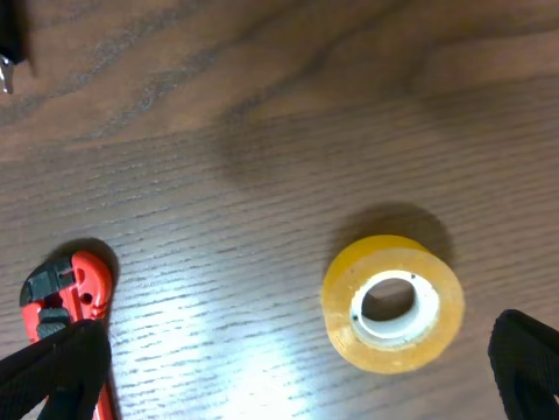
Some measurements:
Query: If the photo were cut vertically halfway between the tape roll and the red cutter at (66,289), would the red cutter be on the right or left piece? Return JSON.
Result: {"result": "left"}
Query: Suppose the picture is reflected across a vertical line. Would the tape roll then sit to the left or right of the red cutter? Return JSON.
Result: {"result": "left"}
